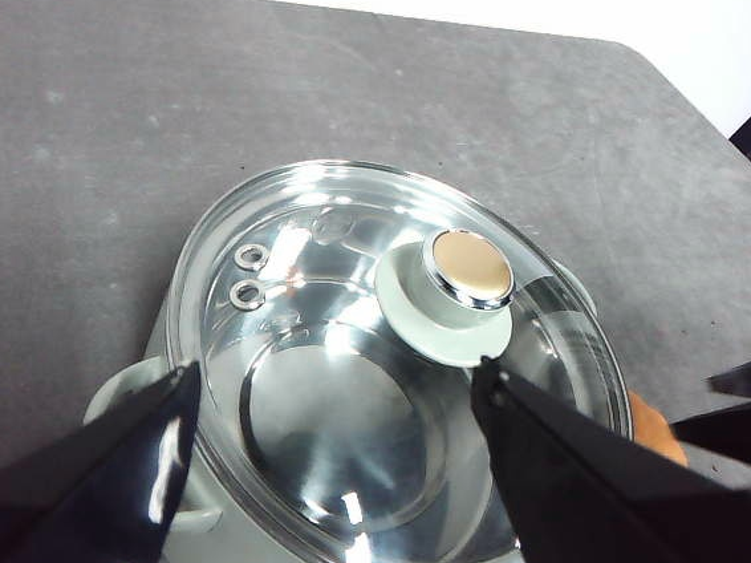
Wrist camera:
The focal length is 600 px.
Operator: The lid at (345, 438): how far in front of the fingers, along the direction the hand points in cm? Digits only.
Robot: 20.6
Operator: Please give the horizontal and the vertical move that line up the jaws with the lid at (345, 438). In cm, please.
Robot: right: 0.4, then down: 17.2
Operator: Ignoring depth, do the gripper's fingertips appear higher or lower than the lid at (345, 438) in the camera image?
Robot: higher
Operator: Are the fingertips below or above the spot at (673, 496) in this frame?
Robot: above
